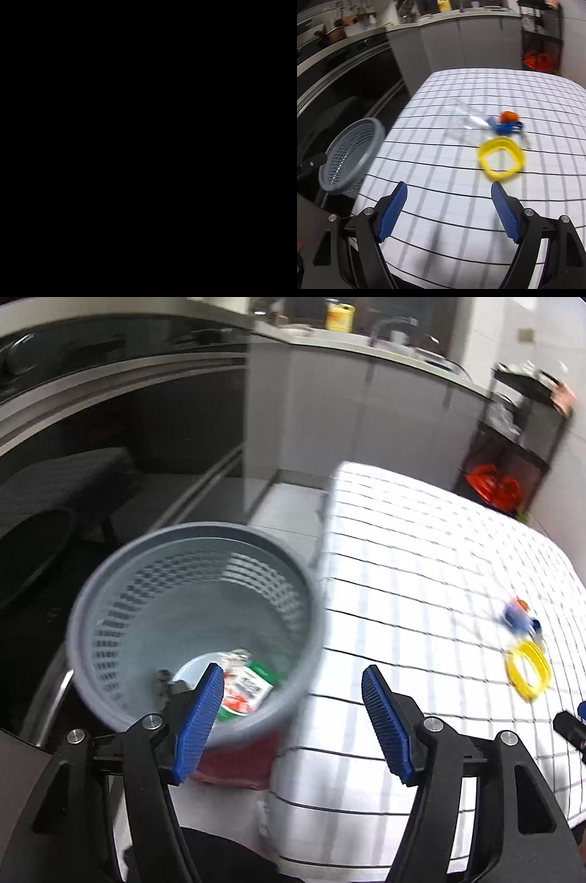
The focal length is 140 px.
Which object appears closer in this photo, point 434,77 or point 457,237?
point 457,237

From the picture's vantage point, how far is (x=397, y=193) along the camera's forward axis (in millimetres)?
94

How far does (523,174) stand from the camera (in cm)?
18.5

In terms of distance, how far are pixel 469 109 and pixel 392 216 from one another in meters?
0.302

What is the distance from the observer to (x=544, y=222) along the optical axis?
57mm

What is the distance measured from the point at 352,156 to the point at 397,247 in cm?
42.6

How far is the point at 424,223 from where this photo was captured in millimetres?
176

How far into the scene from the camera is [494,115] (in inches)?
11.50

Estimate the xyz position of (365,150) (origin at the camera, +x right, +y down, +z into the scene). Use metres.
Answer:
(-0.299, 0.020, 0.481)

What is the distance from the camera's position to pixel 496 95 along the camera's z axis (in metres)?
0.349

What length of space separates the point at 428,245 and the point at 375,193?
0.458ft

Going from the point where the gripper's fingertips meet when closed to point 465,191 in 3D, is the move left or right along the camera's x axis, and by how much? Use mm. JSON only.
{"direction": "right", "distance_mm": 28}

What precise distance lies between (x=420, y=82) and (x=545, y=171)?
3.675 feet

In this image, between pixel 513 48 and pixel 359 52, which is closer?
pixel 359 52

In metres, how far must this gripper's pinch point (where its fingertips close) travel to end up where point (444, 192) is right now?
0.083

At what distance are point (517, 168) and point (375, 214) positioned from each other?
0.635ft

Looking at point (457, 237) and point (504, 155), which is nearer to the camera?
point (457, 237)

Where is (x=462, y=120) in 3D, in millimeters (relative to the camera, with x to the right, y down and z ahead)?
(46, -55, 307)

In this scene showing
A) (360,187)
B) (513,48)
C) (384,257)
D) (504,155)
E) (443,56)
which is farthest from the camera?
(443,56)

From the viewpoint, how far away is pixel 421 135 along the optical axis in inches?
12.05

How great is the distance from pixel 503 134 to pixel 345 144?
513 mm

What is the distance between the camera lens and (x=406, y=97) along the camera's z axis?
0.929m

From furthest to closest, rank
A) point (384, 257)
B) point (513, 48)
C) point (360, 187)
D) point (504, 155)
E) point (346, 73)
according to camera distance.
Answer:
point (513, 48)
point (346, 73)
point (360, 187)
point (504, 155)
point (384, 257)

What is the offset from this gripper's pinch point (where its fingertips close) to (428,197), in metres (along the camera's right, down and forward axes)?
(-0.029, 0.039, 0.077)

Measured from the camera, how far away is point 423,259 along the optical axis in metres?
0.137

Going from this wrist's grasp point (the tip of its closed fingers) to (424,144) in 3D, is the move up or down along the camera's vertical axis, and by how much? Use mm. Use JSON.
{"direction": "up", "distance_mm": 43}

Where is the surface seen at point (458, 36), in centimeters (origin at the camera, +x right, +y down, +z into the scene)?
(12.6, -93.9, 91.3)
